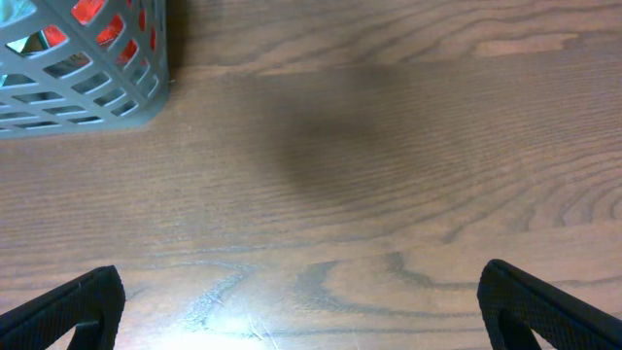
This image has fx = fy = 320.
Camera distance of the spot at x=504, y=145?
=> Looks like 0.305 m.
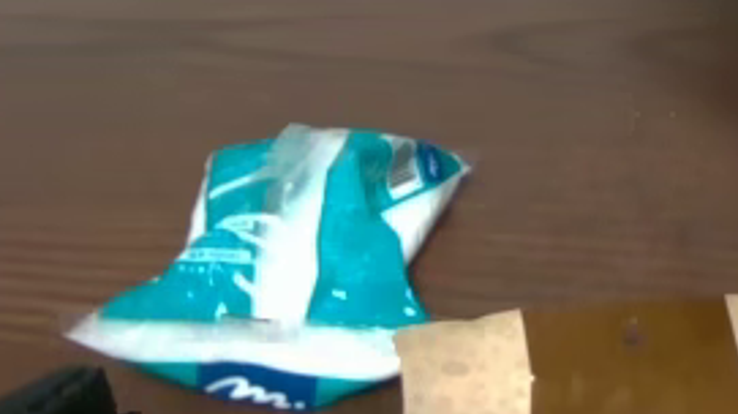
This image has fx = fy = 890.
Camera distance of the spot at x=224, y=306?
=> Looks like 0.309 m.
